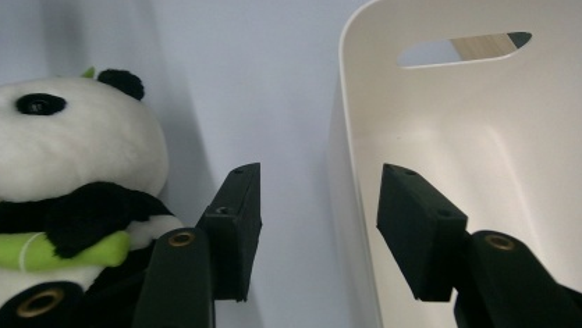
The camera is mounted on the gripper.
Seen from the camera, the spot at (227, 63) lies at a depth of 31.2 centimeters.
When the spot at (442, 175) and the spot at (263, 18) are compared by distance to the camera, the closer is the spot at (442, 175).
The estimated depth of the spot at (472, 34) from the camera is 17.7 centimeters.
